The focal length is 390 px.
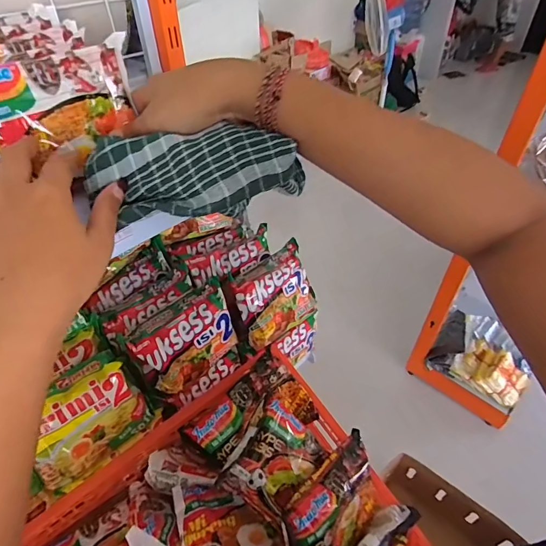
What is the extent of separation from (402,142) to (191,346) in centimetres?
35.5

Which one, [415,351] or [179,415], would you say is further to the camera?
[415,351]

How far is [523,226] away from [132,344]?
0.407 meters

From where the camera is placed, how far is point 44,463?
0.416m

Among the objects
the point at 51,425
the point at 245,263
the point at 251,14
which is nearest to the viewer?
the point at 51,425

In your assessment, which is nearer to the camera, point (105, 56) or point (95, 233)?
point (95, 233)

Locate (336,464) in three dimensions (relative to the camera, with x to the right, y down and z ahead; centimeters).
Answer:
(6.8, 20.3, 40.9)

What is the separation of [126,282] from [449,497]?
1138 mm

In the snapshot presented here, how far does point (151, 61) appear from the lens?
0.536 metres

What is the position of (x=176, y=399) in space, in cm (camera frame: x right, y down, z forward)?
(-12.8, 16.7, 51.3)

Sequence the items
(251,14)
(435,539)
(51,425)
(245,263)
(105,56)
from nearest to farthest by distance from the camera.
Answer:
(105,56), (51,425), (245,263), (435,539), (251,14)

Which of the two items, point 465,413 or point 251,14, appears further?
point 251,14

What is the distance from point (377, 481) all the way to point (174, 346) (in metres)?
0.283

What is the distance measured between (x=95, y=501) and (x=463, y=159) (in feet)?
1.641

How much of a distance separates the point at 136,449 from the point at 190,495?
0.255 feet

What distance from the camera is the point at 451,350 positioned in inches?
53.69

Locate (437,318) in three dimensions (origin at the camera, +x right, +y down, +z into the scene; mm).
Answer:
(573, 159, 1345)

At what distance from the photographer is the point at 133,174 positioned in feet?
0.925

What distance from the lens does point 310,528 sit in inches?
13.99

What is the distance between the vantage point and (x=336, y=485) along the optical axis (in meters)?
0.392

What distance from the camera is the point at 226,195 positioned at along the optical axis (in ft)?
0.913

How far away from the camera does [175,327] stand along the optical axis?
0.485 meters

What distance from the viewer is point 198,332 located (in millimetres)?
492
